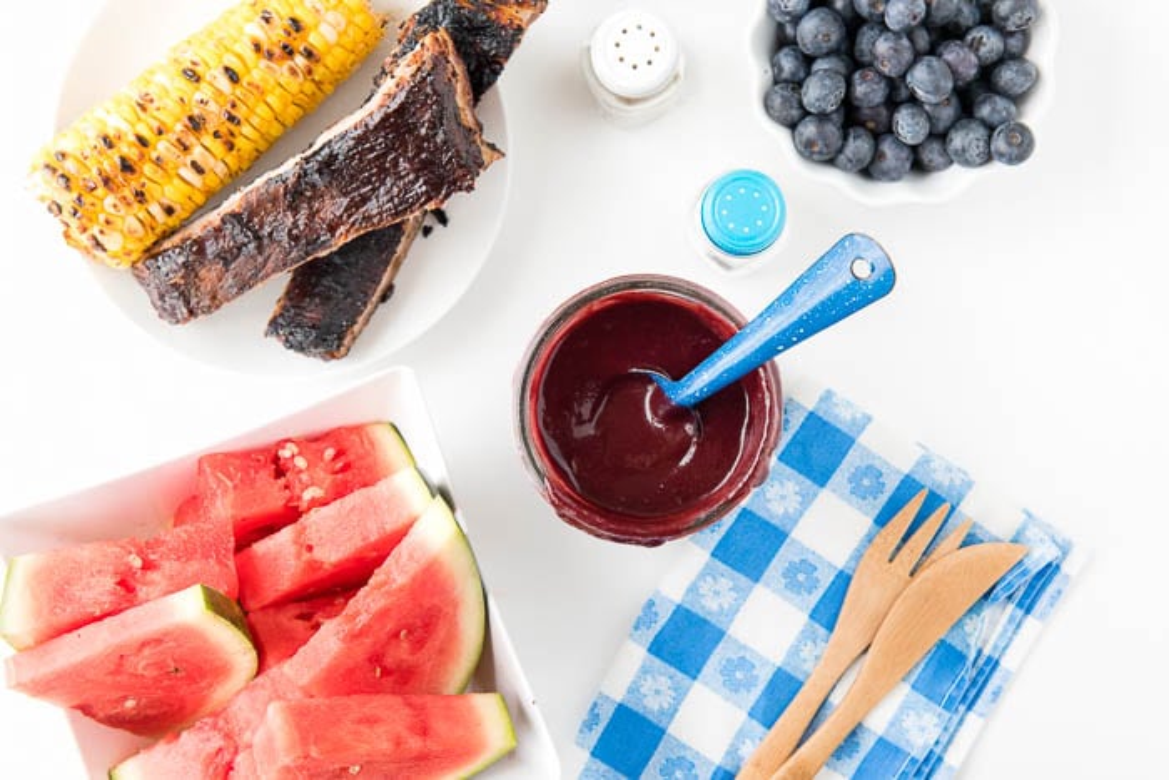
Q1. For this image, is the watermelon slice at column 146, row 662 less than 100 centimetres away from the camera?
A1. Yes

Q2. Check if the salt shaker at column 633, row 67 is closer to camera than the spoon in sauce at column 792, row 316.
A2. No

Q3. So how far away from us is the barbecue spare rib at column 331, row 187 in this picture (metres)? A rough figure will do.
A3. 0.60 metres or so.

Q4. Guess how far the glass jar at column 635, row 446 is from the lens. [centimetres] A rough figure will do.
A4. Depth: 58 centimetres.

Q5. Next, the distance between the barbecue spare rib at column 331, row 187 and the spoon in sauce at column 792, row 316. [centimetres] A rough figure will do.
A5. 18 centimetres or so.

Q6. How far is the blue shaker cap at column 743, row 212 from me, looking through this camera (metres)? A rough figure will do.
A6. It's roughly 0.63 metres from the lens.

